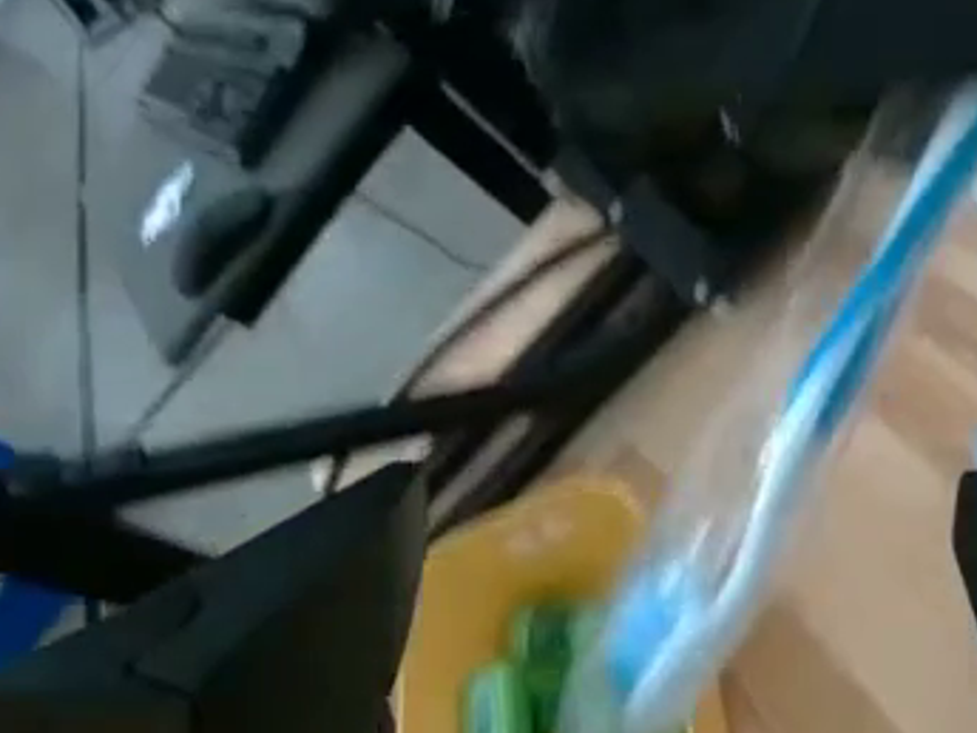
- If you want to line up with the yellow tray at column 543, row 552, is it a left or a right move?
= left
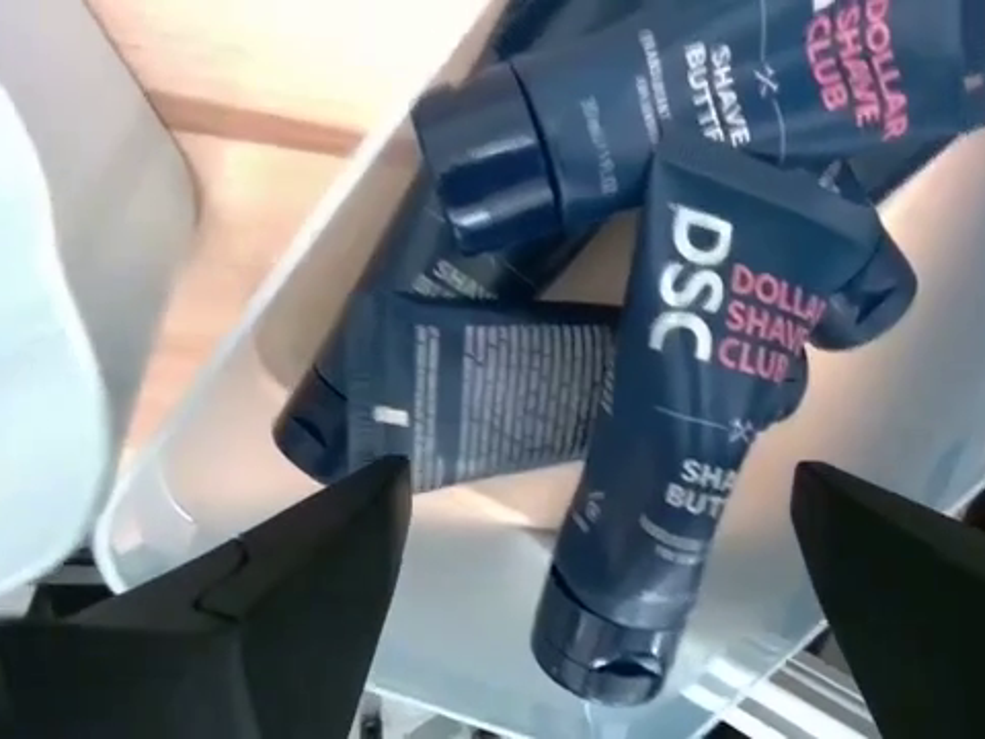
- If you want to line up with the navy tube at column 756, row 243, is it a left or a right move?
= right
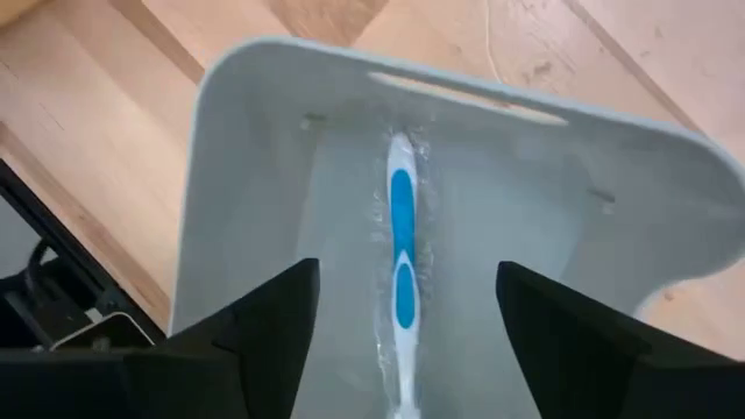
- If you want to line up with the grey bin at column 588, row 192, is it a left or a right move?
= right
